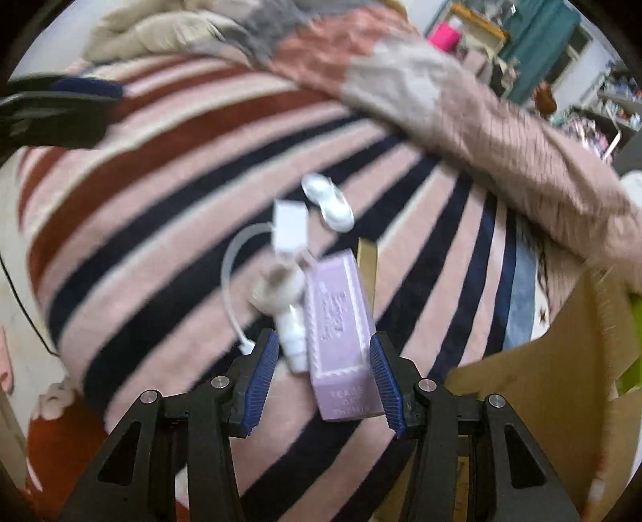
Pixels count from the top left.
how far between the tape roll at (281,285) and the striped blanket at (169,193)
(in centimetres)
about 14.1 centimetres
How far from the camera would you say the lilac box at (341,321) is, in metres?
about 0.144 metres
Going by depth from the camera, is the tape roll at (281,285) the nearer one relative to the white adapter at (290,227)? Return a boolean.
true
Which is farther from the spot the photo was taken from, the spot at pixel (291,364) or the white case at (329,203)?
the white case at (329,203)
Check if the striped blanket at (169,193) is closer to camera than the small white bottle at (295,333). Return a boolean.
false
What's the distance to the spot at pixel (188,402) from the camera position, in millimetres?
about 68 millimetres
